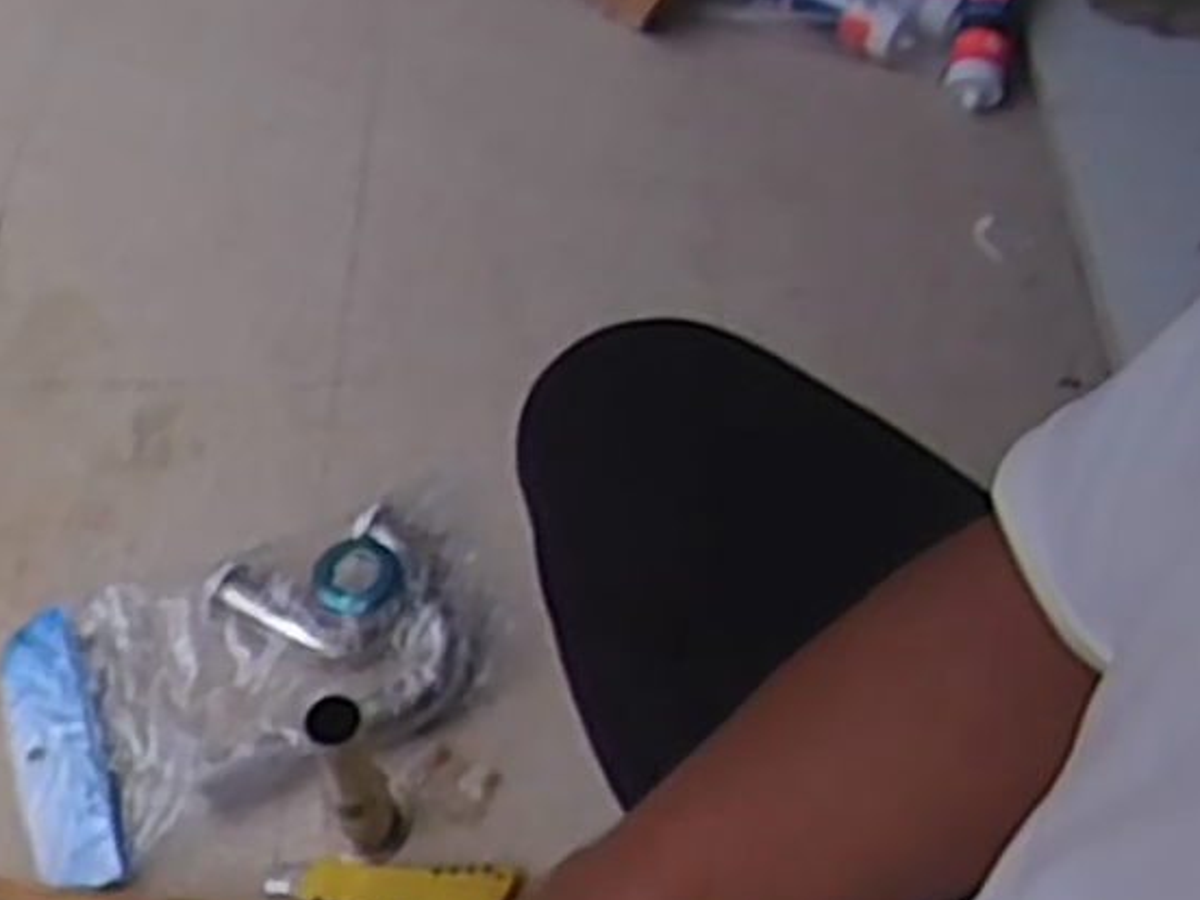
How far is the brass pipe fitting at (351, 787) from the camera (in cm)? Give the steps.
Opposite edges: (320, 698), (386, 855)
Actual size ≈ 9.7 cm
Size in pixels = sqrt((386 - 320)^2 + (855 - 698)^2) = 170 px
Focal length ≈ 1510 px
Depth = focal length * actual size / size in pixels = 1510 * 9.7 / 170 = 86.2 cm
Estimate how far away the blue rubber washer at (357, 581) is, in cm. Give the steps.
Opposite edges: (311, 576), (404, 576)
Actual size ≈ 6.2 cm
Size in pixels = 404 - 311 = 93 px
Depth = focal length * actual size / size in pixels = 1510 * 6.2 / 93 = 100.7 cm
